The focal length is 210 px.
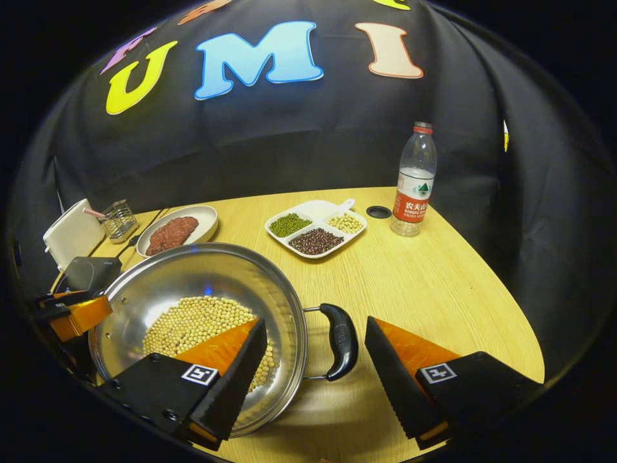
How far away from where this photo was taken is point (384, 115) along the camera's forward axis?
1.514 ft

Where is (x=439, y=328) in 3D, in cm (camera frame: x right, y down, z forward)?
(15.7, 13.2, 18.7)

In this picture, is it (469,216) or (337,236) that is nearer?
(337,236)

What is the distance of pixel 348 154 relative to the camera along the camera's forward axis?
0.532m

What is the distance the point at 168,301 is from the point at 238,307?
119 mm

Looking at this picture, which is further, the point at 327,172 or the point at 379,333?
the point at 327,172

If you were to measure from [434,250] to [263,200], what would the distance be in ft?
1.443

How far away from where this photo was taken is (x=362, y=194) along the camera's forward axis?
1.755 ft

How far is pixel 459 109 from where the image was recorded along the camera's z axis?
404mm

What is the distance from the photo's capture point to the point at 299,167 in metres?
0.554

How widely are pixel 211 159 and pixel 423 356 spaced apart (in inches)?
25.67

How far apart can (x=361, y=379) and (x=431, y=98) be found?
0.743 m

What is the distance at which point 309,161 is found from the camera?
543 millimetres

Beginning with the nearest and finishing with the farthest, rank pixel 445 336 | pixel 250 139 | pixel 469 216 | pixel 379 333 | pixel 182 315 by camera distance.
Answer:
pixel 379 333 → pixel 445 336 → pixel 182 315 → pixel 250 139 → pixel 469 216

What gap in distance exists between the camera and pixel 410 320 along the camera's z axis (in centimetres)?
20.7

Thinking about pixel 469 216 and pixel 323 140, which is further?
pixel 469 216

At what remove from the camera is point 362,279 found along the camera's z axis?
0.914 ft

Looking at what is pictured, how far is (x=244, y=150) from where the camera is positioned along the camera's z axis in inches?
20.48

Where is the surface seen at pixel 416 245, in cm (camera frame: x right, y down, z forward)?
(19.0, 2.8, 32.9)

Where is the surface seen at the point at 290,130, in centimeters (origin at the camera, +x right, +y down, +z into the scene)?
(-5.1, -30.7, 49.4)

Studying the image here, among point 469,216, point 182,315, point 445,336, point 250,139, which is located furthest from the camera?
point 469,216

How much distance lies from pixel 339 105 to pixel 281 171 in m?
0.267

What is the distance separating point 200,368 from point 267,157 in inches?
22.23
